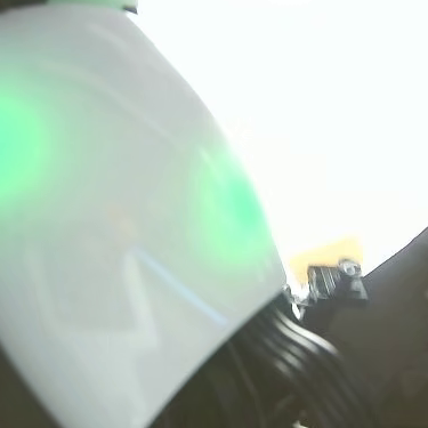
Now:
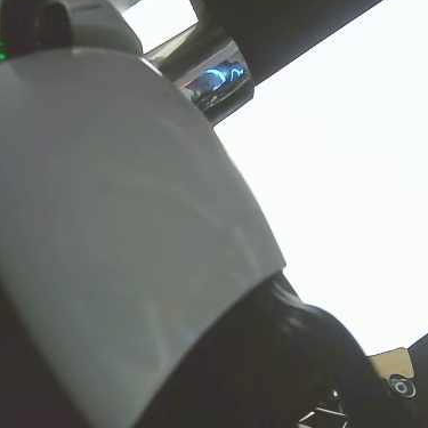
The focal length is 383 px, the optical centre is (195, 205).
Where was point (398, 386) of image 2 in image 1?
[347, 269]
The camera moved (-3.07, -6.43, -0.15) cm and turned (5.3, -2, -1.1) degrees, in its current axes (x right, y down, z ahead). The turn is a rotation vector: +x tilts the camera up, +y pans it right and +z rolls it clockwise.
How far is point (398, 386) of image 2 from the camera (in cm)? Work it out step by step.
In image 1: (347, 269)
Lens distortion: too large to triangulate
Estimated depth ≈ 30.2 cm
